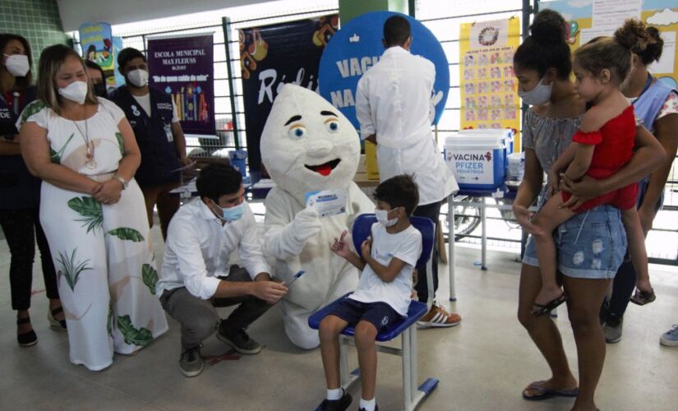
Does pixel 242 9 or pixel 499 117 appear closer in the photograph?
pixel 499 117

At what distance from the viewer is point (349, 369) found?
8.69 ft

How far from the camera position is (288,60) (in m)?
4.69

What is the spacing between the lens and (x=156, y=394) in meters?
2.54

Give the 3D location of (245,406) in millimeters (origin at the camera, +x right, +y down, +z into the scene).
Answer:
(-408, 876, 2395)

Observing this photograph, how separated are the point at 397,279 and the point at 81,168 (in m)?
1.59

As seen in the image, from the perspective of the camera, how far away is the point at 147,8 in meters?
5.92

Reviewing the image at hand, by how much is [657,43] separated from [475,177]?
4.16 ft

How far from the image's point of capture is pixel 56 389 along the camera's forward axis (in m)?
2.63

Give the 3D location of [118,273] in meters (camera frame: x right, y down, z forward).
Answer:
(-1.13, 0.35, 2.82)

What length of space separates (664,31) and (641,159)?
1978mm

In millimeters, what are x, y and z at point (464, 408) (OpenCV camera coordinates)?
(515, 832, 2248)

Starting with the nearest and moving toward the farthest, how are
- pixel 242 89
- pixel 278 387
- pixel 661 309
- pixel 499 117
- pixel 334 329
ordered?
pixel 334 329, pixel 278 387, pixel 661 309, pixel 499 117, pixel 242 89

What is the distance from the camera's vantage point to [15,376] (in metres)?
2.78

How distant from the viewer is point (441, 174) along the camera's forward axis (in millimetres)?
2893

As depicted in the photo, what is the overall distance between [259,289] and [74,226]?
1000mm

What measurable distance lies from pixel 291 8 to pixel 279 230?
303 centimetres

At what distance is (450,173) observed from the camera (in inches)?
117

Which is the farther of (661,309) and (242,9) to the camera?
(242,9)

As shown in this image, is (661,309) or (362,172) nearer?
(661,309)

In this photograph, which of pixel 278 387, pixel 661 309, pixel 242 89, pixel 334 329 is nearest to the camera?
pixel 334 329

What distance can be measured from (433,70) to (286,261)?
1.27m

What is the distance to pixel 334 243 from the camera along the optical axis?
90.9 inches
